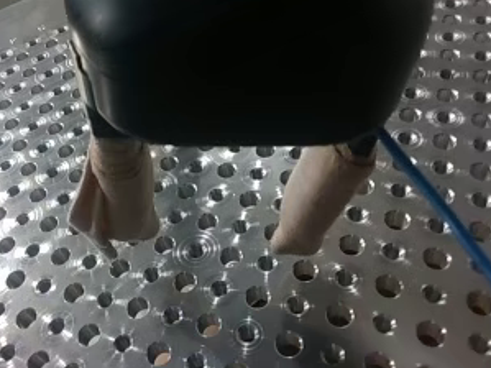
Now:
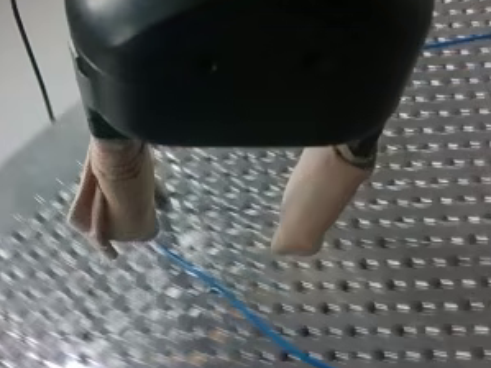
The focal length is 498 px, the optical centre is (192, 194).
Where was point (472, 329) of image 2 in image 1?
out of view
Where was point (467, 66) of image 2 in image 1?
out of view
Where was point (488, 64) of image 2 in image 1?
out of view
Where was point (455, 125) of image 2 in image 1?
out of view
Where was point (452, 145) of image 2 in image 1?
out of view
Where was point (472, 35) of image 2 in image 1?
out of view
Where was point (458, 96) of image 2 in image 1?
out of view
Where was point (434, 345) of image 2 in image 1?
out of view
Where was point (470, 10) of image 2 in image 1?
out of view
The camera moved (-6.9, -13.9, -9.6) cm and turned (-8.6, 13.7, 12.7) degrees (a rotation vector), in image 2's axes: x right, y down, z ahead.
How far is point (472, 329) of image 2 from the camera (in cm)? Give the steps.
In image 1: out of view, so can't triangulate
Estimated depth ≈ 29.7 cm
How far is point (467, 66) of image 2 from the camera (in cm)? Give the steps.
In image 1: out of view, so can't triangulate
Estimated depth ≈ 38.6 cm
